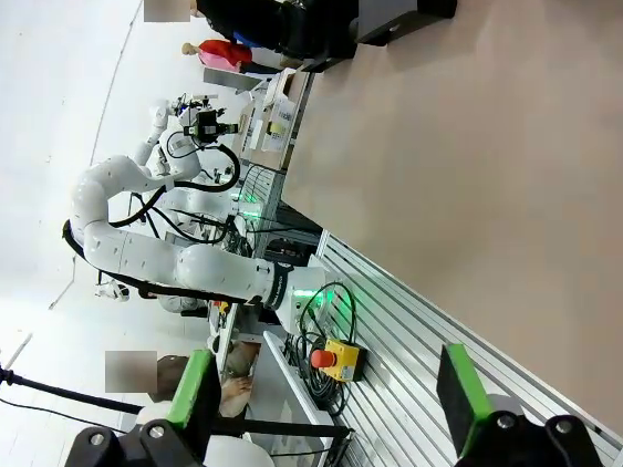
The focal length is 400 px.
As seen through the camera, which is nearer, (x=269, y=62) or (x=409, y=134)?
(x=409, y=134)

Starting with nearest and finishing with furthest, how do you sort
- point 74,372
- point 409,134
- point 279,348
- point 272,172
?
point 409,134, point 279,348, point 272,172, point 74,372

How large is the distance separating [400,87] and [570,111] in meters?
0.36

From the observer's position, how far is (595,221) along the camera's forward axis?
0.844ft

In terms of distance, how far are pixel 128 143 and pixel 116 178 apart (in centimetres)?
406.9

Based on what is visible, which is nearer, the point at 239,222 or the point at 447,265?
the point at 447,265

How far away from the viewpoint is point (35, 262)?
418.8cm

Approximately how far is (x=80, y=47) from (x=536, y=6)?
5.14 meters

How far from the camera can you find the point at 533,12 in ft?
1.14

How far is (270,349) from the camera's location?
118.9 cm

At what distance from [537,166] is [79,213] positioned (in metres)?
0.97

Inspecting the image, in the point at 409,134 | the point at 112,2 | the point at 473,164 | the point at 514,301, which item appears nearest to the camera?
the point at 514,301

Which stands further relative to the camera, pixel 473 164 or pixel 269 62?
pixel 269 62

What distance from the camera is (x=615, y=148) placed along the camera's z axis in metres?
0.25

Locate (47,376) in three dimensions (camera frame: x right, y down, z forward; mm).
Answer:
(-2305, 1224, 2794)

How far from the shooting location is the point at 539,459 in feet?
0.28

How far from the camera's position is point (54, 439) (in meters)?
1.95

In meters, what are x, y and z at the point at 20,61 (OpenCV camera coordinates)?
(-3.565, -2.141, 3.669)

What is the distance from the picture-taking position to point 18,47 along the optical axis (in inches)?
141.90

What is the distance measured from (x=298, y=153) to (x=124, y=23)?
4378 millimetres

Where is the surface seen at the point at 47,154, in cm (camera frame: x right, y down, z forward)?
(-319.0, -97.8, 405.0)

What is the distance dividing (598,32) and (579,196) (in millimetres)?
159

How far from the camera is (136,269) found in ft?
2.96
